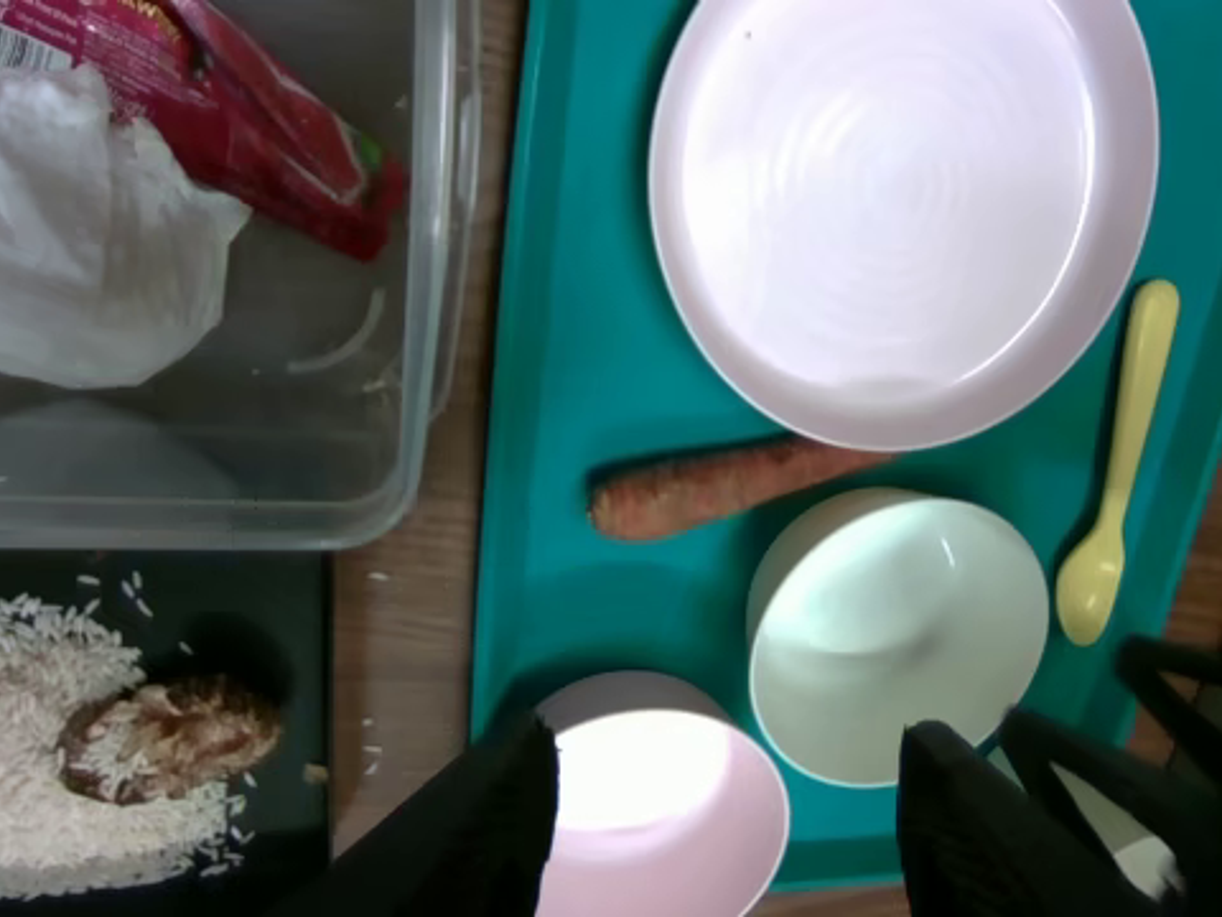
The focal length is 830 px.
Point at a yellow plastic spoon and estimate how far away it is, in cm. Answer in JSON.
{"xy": [1088, 582], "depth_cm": 36.3}
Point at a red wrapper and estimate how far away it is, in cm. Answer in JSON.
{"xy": [260, 141], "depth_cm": 22.4}
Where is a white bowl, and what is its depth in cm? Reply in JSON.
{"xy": [899, 599], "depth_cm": 34.0}
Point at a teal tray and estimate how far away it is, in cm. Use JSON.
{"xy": [612, 396], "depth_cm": 29.7}
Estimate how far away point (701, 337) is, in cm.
28.0
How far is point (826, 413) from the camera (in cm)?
30.4
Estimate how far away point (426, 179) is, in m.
0.171
